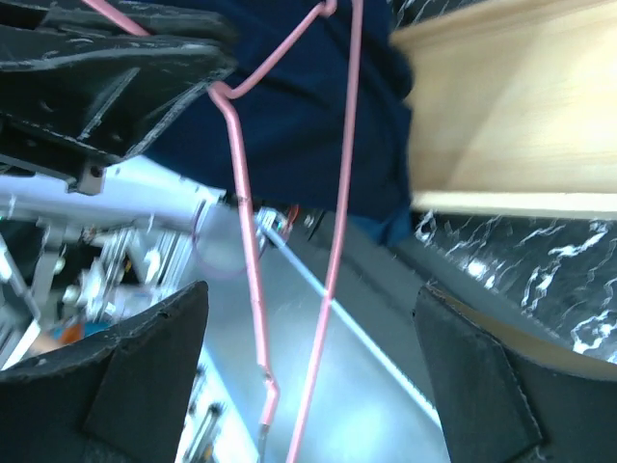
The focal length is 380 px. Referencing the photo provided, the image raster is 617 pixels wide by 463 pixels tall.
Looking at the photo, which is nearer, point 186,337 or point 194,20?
point 186,337

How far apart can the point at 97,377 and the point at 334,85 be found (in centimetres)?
35.2

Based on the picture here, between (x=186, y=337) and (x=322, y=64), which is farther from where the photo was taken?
(x=322, y=64)

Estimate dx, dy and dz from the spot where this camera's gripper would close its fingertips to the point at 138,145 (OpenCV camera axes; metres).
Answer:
(-0.081, -0.063, 0.030)

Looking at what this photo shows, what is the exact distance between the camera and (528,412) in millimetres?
68

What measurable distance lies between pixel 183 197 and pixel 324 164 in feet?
2.132

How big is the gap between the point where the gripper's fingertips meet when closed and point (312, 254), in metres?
0.497

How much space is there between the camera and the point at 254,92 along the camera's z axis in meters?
0.318

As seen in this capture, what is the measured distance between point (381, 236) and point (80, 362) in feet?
1.587

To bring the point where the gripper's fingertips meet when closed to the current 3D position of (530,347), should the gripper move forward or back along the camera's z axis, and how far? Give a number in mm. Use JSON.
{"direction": "back", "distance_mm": 70}

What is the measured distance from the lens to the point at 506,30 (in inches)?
17.58

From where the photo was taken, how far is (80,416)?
67 millimetres

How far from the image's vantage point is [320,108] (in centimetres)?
36.1

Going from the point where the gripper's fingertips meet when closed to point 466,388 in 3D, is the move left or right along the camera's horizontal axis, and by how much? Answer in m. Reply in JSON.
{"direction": "right", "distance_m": 0.041}

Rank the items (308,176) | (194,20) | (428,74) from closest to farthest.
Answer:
(194,20)
(308,176)
(428,74)

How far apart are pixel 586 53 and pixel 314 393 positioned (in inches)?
22.38

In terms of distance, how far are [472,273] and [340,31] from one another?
311 mm

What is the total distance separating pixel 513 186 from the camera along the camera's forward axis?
1.391 ft

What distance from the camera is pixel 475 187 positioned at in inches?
17.89

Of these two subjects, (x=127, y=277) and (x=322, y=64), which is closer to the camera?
(x=322, y=64)

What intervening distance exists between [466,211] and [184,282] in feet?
2.464

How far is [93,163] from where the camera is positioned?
18.1 centimetres

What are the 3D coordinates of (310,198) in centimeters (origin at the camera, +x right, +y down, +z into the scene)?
(-0.1, -3.7, 37.6)

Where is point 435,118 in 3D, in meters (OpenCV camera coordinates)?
(0.165, -0.157, 0.504)

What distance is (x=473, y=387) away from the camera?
9.2 cm

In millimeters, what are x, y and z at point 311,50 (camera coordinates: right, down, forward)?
(0, -176, 358)

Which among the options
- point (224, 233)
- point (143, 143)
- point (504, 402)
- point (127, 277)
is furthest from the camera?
point (127, 277)
